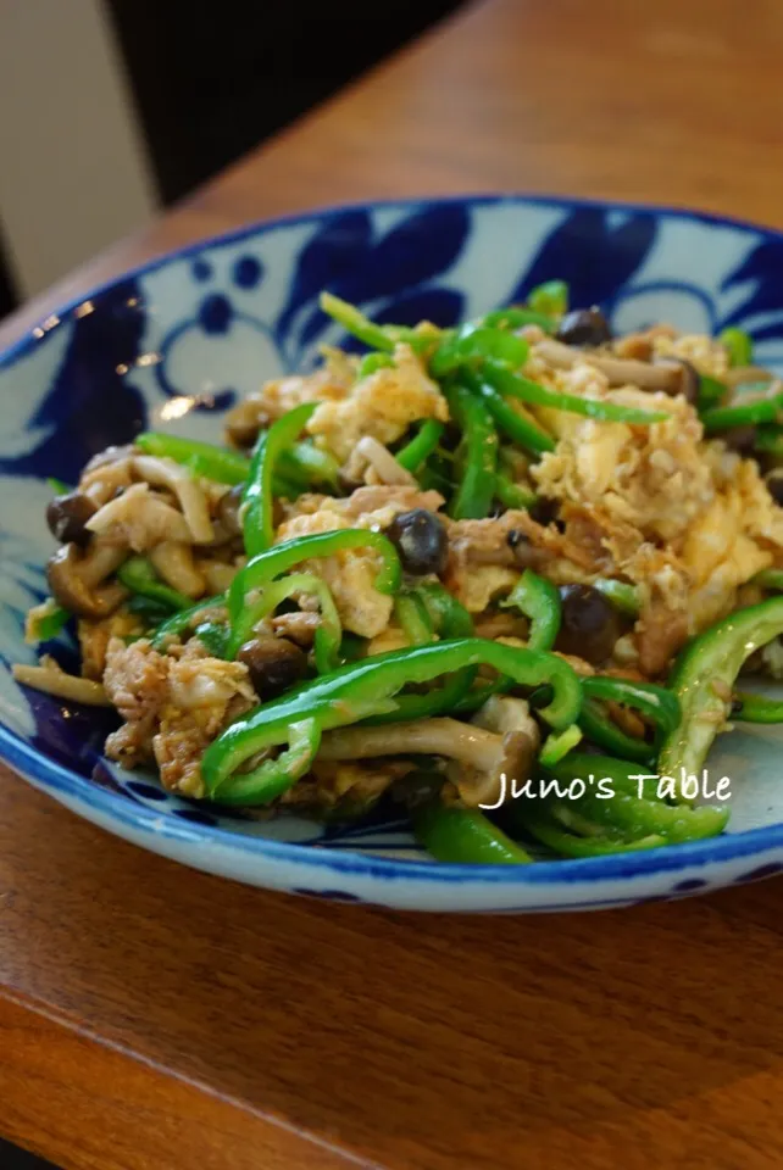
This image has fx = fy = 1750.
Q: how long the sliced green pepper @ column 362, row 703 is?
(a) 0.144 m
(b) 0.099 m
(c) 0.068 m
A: (c)
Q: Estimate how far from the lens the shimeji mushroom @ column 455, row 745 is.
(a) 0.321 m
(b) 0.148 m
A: (a)
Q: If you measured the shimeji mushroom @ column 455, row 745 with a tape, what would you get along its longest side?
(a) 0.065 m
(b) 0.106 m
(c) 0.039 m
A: (c)
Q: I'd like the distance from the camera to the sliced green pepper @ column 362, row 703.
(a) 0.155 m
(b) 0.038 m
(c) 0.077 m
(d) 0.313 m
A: (d)
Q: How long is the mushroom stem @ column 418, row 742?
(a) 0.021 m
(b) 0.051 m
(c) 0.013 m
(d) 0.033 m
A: (d)
